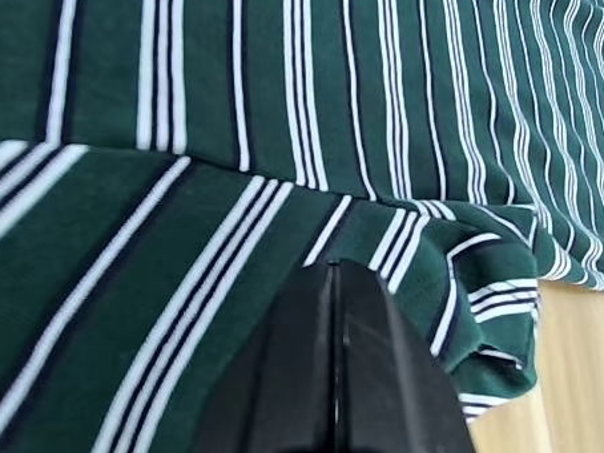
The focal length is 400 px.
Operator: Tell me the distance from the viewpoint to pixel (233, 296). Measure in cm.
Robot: Around 9.3 cm.
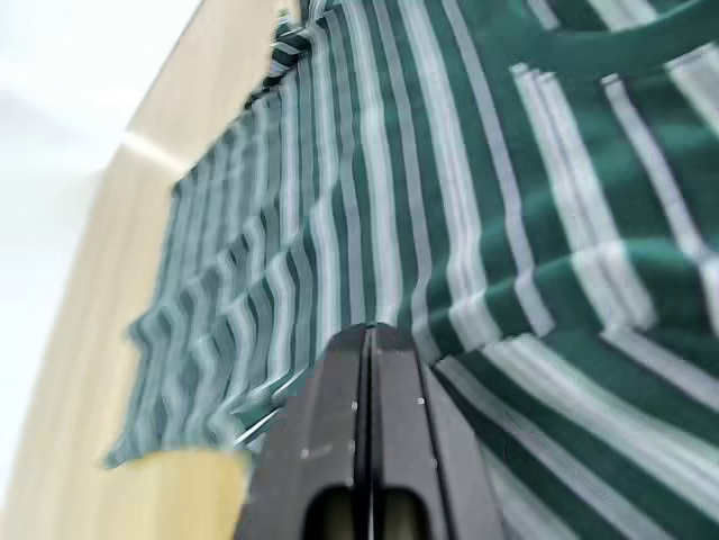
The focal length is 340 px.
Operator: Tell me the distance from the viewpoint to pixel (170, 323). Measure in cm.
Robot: Around 28.6 cm.
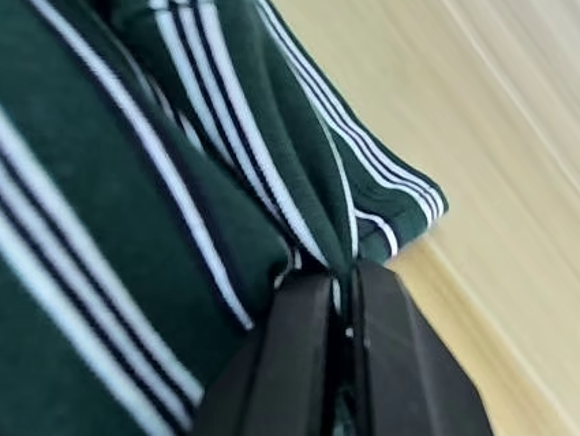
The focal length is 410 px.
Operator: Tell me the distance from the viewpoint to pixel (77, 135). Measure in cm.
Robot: Around 8.9 cm.
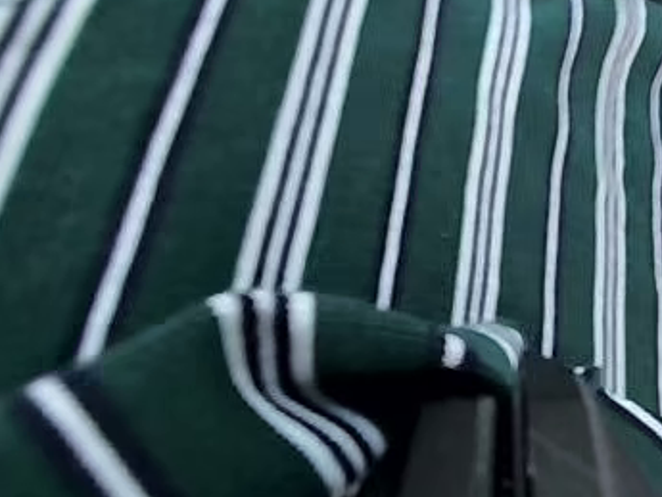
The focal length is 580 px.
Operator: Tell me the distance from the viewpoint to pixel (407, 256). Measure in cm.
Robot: Around 12.4 cm.
